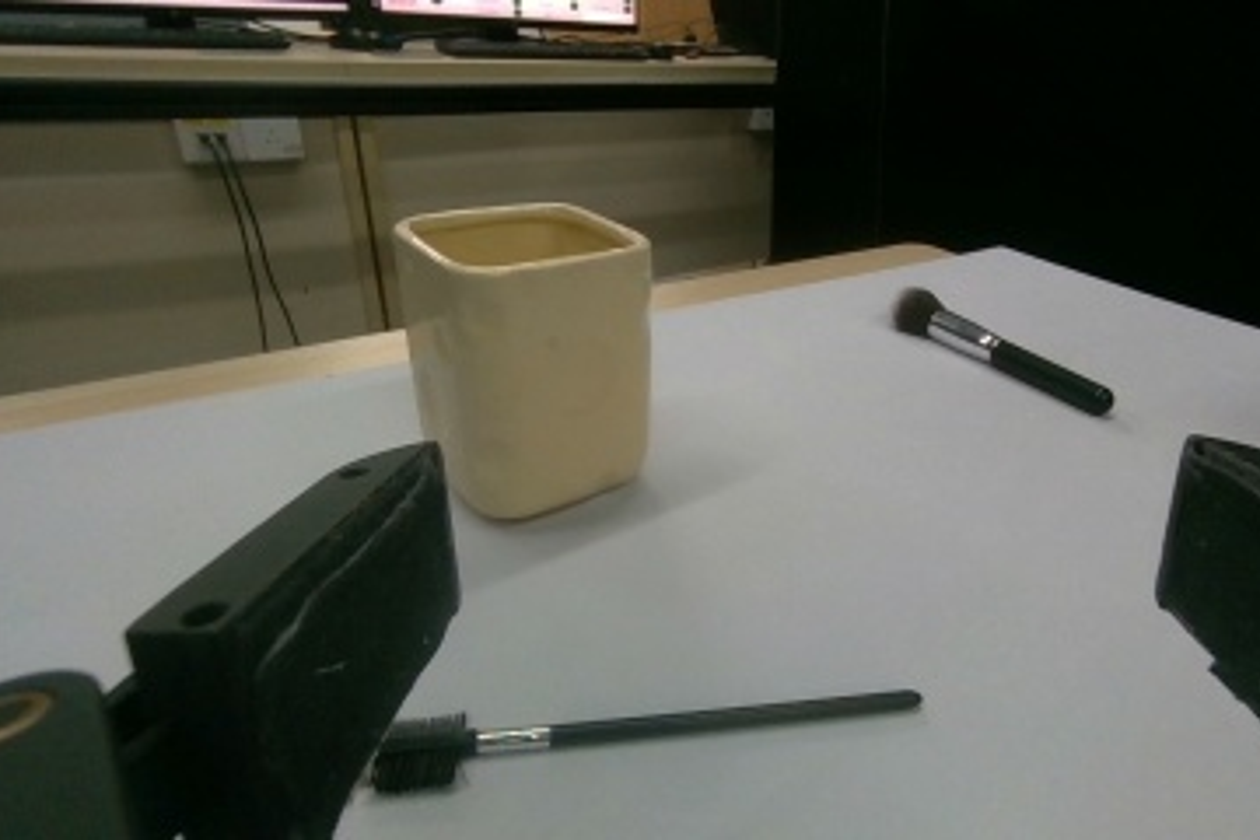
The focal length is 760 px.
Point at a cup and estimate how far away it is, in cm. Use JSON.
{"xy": [523, 274], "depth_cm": 25.9}
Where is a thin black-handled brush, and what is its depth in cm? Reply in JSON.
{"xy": [425, 747], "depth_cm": 21.0}
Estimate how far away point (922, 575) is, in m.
0.298
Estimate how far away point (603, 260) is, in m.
0.277
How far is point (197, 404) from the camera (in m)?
0.376
